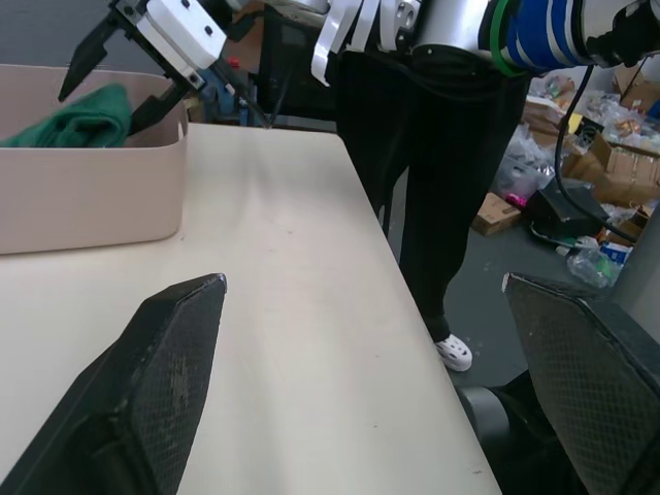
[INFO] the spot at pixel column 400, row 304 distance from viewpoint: 0.367 m
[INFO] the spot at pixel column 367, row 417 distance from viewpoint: 0.277 m
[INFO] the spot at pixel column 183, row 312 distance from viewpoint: 0.073 m
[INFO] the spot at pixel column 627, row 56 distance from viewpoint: 0.268 m
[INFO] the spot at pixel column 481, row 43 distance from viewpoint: 0.344 m
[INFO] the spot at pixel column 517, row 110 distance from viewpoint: 0.692 m
